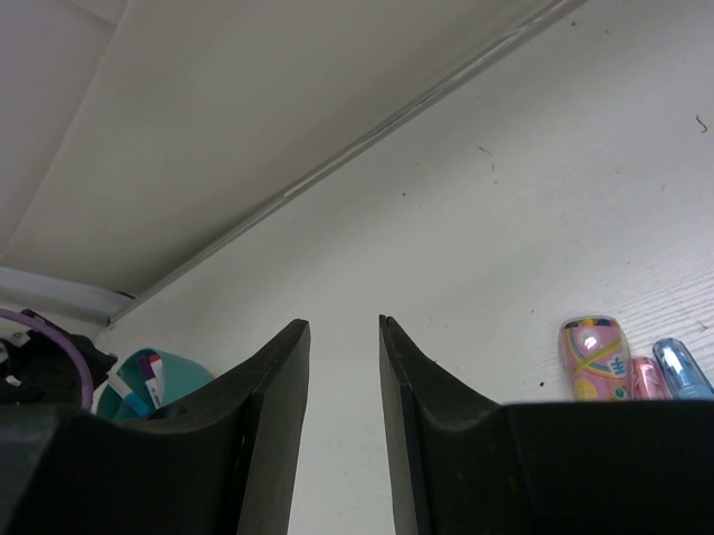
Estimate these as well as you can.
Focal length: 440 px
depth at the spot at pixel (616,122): 42.1 centimeters.
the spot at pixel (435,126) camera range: 56.3 centimeters.
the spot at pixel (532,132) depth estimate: 47.3 centimeters.
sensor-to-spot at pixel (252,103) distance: 57.6 centimeters.
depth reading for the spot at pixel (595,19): 48.3 centimeters.
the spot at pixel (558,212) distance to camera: 42.0 centimeters.
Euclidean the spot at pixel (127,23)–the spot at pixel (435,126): 36.6 centimeters.
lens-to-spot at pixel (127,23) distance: 46.1 centimeters.
